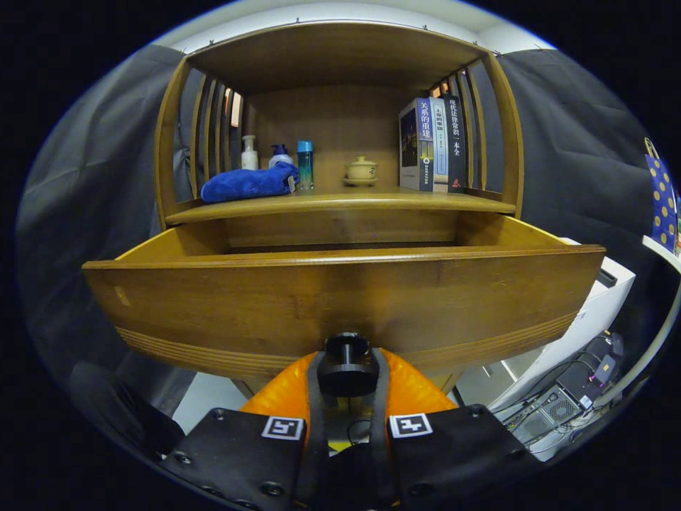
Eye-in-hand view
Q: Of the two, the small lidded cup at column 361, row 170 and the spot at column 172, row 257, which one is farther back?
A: The small lidded cup at column 361, row 170.
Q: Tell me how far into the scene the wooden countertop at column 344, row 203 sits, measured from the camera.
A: 0.282 meters.
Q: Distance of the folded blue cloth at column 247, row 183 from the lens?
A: 0.373 meters.
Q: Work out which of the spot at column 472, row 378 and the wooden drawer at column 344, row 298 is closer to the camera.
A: The wooden drawer at column 344, row 298.
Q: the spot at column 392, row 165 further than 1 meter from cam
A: No.
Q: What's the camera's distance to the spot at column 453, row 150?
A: 0.400 meters.
